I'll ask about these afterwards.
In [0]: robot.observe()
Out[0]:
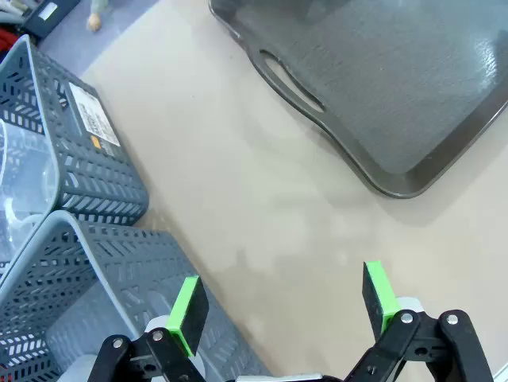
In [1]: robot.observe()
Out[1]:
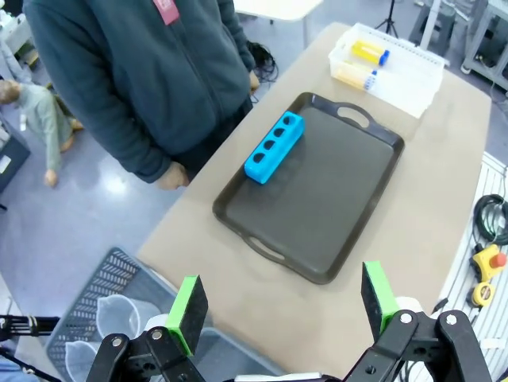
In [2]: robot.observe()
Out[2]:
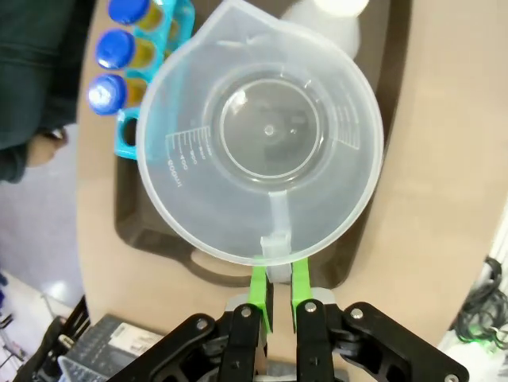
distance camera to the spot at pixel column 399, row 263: 33.3 centimeters.
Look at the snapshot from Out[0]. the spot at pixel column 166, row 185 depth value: 27.7 centimeters.
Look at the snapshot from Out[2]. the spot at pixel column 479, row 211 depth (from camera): 30.1 centimeters.
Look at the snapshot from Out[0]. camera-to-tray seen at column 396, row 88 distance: 22.9 centimeters.
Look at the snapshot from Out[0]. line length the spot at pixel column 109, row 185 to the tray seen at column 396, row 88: 26.5 centimeters.
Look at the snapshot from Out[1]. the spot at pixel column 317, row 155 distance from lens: 64.0 centimeters.
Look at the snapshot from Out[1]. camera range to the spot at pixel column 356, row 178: 60.7 centimeters.
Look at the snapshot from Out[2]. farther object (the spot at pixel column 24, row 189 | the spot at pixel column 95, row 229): The spot at pixel column 24, row 189.
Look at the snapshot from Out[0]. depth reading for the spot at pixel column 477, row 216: 20.6 centimeters.
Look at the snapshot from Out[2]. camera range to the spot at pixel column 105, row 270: 38.8 centimeters.
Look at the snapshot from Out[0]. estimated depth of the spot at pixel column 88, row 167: 19.7 centimeters.
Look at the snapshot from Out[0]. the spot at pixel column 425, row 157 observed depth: 21.8 centimeters.
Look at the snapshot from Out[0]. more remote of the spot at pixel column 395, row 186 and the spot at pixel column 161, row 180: The spot at pixel column 161, row 180.
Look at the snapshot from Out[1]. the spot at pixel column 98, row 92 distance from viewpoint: 46.6 centimeters.
